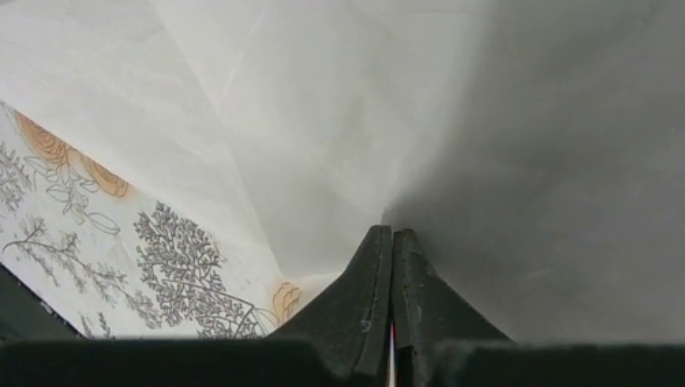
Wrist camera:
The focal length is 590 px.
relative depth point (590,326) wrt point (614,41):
2.6 cm
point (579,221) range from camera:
12.2 cm
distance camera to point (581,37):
10.6 cm
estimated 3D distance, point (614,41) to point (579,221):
3.9 cm
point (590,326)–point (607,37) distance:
6.5 cm
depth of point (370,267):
11.2 cm
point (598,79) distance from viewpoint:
10.8 cm
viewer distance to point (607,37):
10.3 cm
